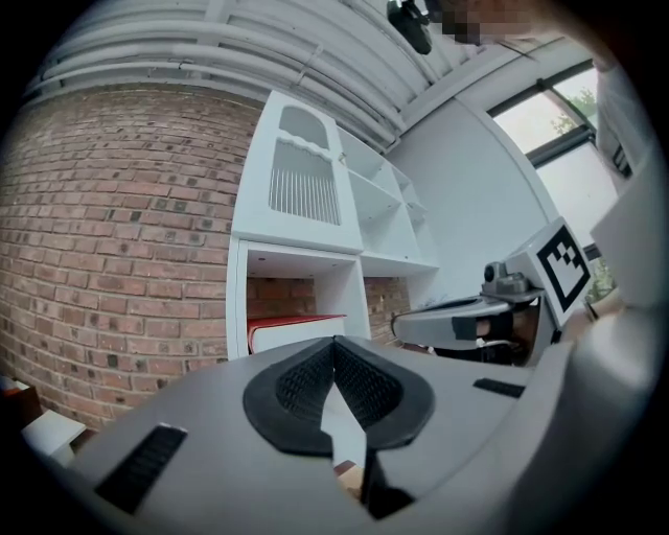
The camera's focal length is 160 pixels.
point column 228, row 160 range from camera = 0.552 m
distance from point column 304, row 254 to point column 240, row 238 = 0.123 m
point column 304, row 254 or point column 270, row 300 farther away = point column 270, row 300
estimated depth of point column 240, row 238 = 0.245 m
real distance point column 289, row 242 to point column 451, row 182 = 1.302 m
